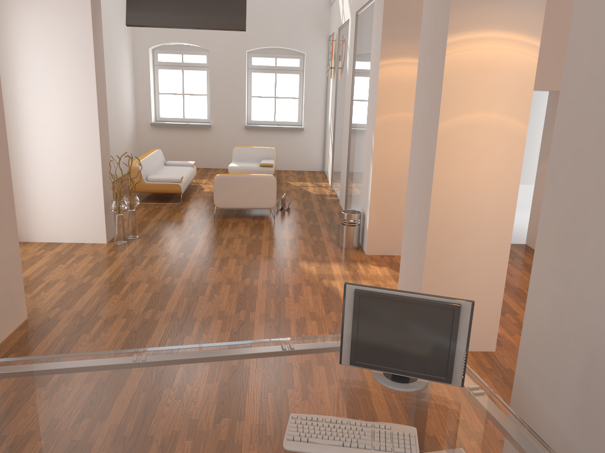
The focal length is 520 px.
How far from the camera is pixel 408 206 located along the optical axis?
436cm

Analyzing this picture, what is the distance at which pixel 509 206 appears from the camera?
378cm

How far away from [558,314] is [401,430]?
0.77 metres

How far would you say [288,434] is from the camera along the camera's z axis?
1.84 m

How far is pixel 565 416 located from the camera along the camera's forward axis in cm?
197

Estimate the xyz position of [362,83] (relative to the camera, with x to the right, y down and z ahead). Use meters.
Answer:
(0.80, -1.91, 6.99)

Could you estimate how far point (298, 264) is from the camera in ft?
19.3

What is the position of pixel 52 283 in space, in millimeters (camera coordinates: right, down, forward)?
(-2435, 556, 5110)

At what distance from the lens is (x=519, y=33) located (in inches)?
136

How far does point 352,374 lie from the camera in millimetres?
2281

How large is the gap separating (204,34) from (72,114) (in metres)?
6.15

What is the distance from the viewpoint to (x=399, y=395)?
214cm

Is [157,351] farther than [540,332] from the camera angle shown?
Yes

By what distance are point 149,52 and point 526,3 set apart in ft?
31.7

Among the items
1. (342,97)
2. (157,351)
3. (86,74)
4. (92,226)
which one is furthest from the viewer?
(342,97)

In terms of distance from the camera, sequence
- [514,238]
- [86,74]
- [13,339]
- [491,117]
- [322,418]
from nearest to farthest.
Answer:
[322,418] < [491,117] < [13,339] < [86,74] < [514,238]

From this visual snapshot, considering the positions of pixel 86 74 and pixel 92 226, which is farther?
pixel 92 226

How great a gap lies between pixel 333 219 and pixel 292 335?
12.8 ft

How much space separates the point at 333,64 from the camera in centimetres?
1051

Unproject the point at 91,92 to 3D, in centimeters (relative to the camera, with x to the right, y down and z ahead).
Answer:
(-239, -151, 592)

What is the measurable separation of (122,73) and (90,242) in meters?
5.55

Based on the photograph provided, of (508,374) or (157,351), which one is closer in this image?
(157,351)

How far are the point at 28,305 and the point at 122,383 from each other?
2.97 meters
